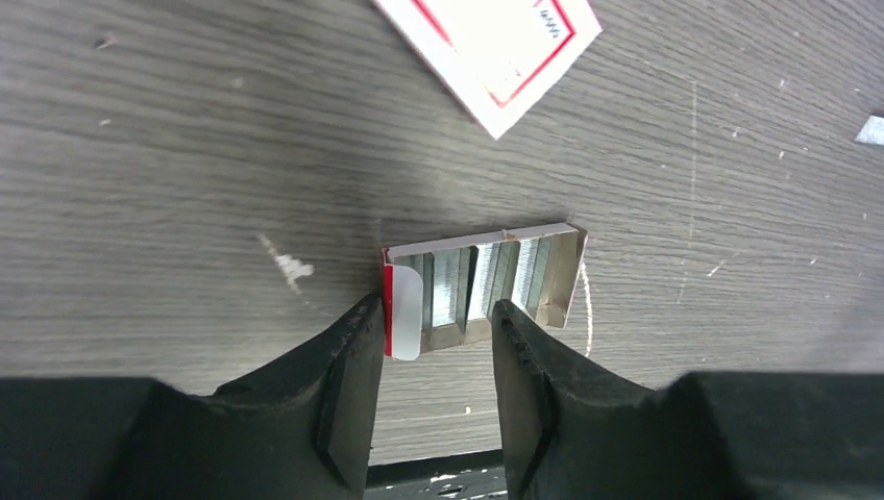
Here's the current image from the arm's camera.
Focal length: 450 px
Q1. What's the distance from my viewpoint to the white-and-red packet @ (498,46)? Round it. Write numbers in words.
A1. Eleven centimetres

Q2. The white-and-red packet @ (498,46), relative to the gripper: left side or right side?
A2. Right

